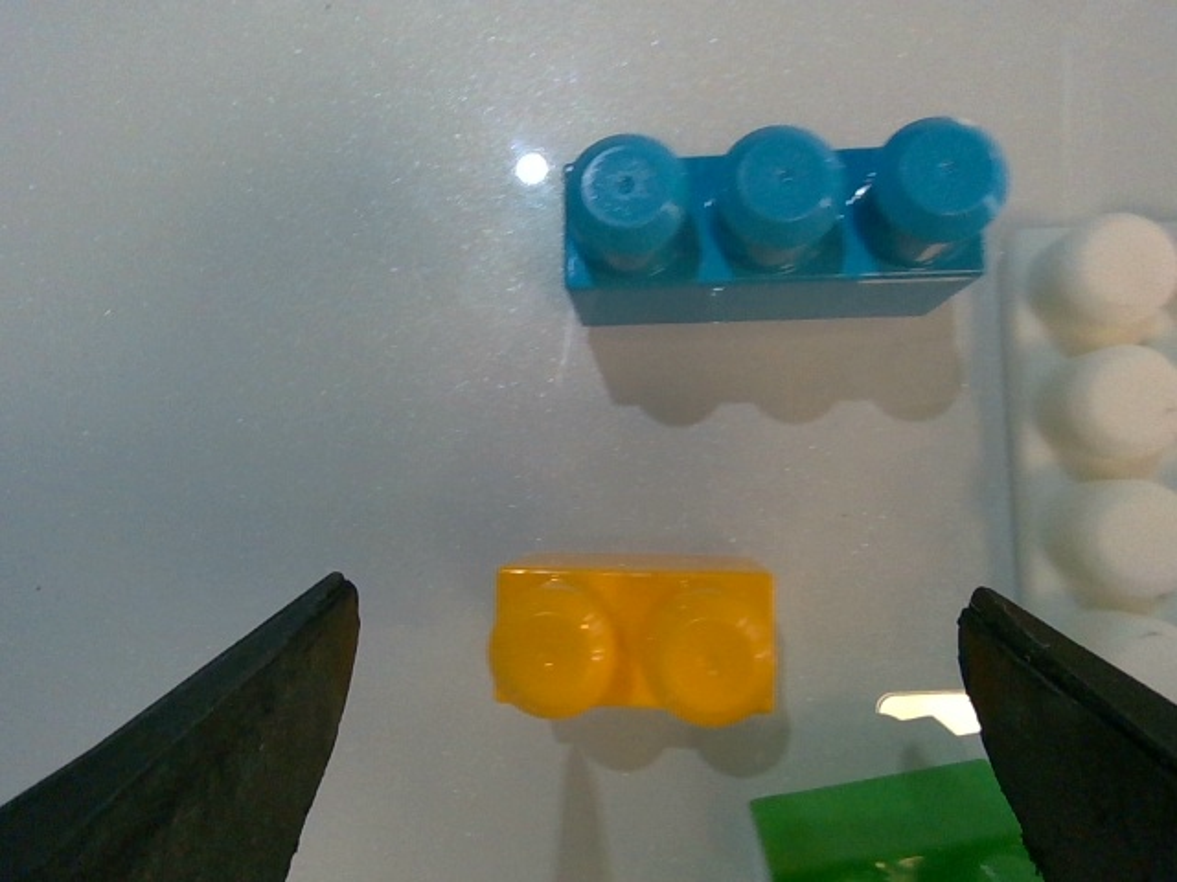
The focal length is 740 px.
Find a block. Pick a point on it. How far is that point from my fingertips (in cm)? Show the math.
Where the fingertips would meet: pixel (651, 606), depth ≈ 10.2 cm
Block: pixel (672, 634), depth ≈ 14.2 cm
Forward = object depth - fingertip depth = 14.2 - 10.2 = 4.0 cm
Right of the fingertips ≈ 0.8 cm
Down from the fingertips ≈ 1.4 cm
Distance = √(forward² + right² + down²) = √(4.0² + 0.8² + 1.4²) = 4.3 cm
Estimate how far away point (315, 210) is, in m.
0.222
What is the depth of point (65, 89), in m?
0.236
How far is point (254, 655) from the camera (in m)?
0.081
